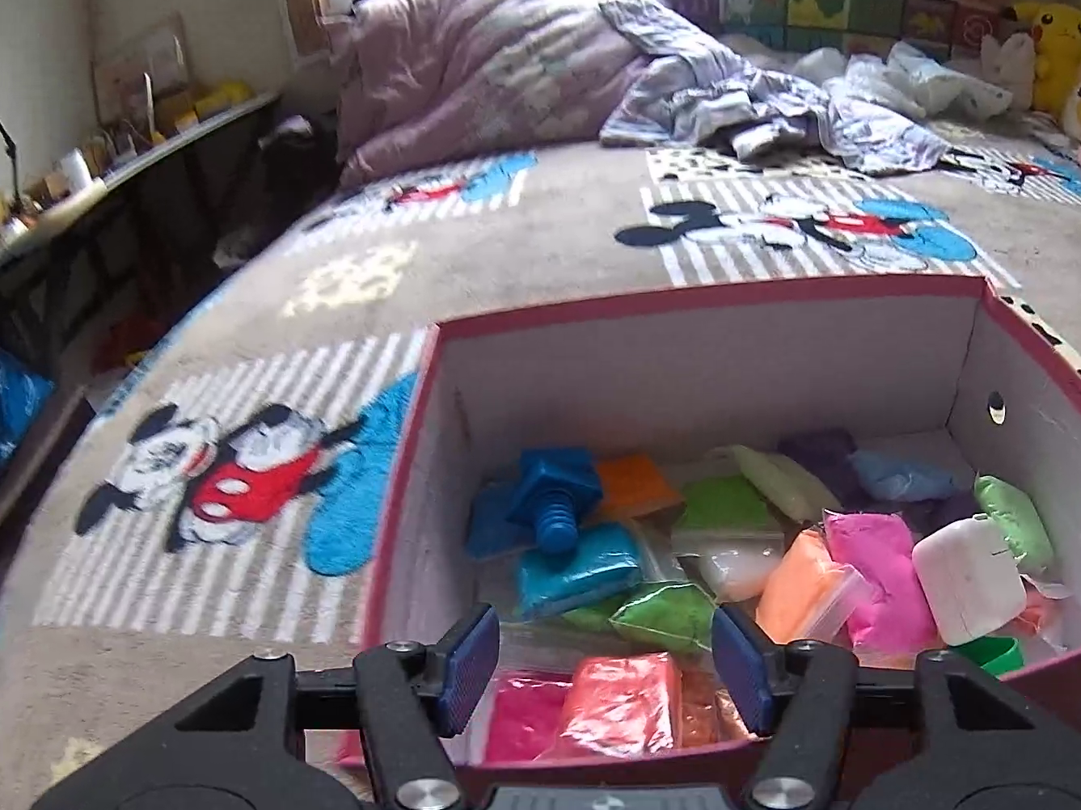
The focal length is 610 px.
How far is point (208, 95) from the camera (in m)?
1.189
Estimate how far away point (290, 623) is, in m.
0.280
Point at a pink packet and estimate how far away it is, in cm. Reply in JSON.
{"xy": [892, 624], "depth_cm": 20.0}
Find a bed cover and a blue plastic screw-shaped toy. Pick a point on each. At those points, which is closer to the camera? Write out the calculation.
Bed cover: at (204, 529), depth ≈ 33.5 cm
Blue plastic screw-shaped toy: at (559, 485), depth ≈ 25.9 cm
Compare the depths: 25.9 < 33.5
Closer: blue plastic screw-shaped toy
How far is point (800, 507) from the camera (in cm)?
25.9
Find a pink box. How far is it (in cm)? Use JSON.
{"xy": [667, 376], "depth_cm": 29.2}
